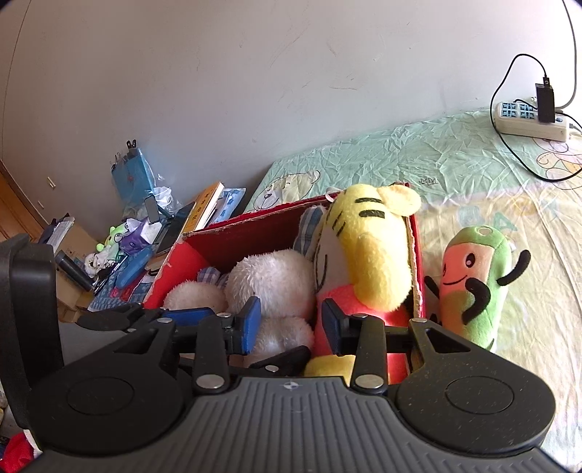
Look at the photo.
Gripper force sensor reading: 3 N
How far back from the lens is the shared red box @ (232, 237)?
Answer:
0.325m
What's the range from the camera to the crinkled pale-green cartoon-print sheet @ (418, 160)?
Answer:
0.448m
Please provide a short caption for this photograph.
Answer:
Gripper facing a box of plush toys
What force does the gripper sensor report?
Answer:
3 N
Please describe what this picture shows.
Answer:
A black robotic gripper is positioned before an open red box of plush toys on a pale-green printed sheet, with another plush toy beside the box and a light-coloured wall behind.
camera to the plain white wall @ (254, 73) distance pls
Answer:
0.563m
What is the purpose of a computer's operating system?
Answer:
It manages the computer's hardware and provides services to the programs that run on it.
